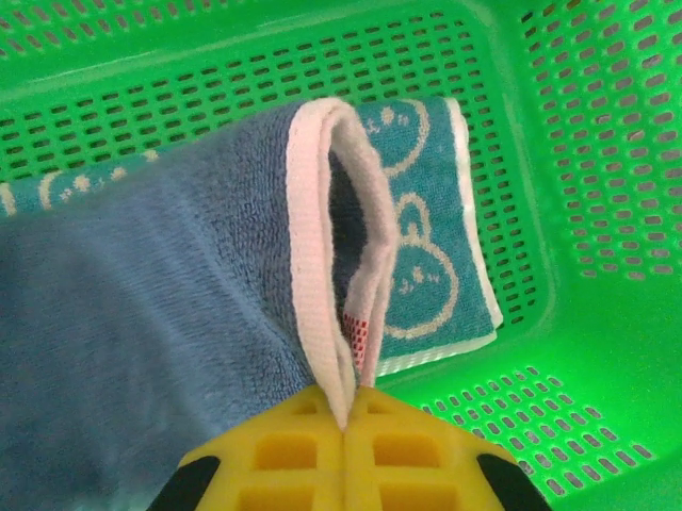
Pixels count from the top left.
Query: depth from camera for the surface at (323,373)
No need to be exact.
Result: Roughly 8 centimetres.
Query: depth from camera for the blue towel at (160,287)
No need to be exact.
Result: Roughly 14 centimetres.
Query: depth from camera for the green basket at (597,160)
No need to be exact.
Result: Roughly 18 centimetres.
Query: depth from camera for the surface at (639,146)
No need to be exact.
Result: Roughly 16 centimetres.
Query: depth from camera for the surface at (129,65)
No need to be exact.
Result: Roughly 19 centimetres.
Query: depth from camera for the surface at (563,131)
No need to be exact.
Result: Roughly 19 centimetres.
